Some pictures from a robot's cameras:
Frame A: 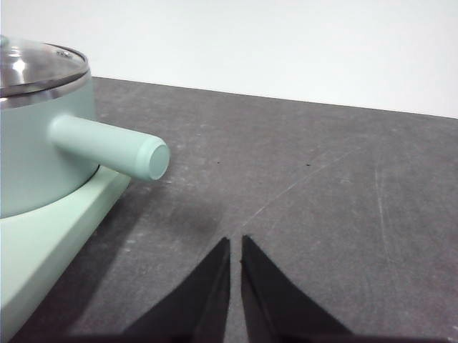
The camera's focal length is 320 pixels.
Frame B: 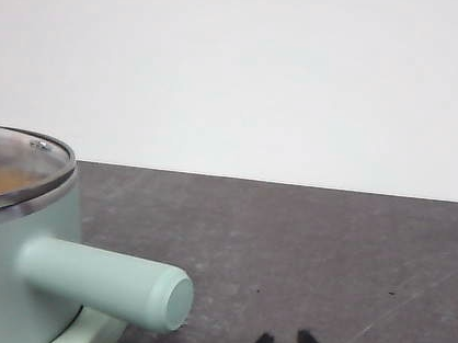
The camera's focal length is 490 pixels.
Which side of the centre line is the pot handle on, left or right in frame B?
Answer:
left
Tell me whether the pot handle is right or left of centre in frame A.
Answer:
left
